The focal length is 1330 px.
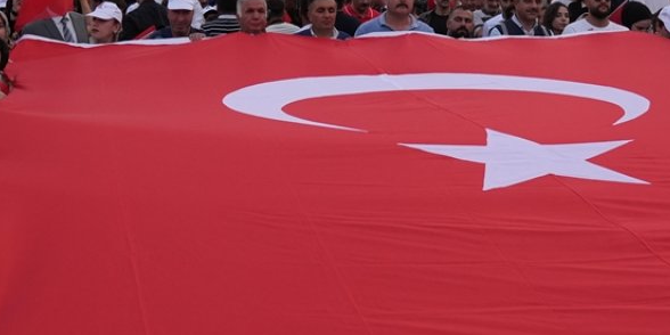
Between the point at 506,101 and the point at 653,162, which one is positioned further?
the point at 506,101

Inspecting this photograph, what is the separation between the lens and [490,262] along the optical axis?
4.40 m

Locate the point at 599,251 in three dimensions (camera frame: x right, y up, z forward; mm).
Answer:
(899, -284, 4505)

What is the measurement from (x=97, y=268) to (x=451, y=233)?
1.22 metres

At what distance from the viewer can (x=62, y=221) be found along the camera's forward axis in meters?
4.68

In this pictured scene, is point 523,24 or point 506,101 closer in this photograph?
point 506,101

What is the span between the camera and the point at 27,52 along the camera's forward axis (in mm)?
8155

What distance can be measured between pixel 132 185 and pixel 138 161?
14.0 inches

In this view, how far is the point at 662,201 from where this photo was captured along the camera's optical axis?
5031 mm

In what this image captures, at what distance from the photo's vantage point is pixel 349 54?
26.7ft

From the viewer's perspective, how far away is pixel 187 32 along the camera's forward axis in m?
10.6

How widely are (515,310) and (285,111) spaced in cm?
279

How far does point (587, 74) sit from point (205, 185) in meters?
3.33

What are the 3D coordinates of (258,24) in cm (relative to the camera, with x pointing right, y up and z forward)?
(-55, 103, 960)

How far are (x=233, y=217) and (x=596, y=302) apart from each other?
4.51ft

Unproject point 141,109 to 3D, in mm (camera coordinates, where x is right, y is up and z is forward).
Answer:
(-956, 286, 6641)

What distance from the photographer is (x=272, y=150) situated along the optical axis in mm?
5628

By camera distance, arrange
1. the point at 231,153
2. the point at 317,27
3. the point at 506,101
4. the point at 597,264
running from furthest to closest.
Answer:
the point at 317,27 > the point at 506,101 > the point at 231,153 > the point at 597,264

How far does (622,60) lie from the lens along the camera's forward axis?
7990 millimetres

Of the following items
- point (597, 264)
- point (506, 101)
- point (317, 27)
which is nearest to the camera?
point (597, 264)

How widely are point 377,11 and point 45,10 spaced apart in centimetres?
413

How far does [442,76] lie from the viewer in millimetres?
7702
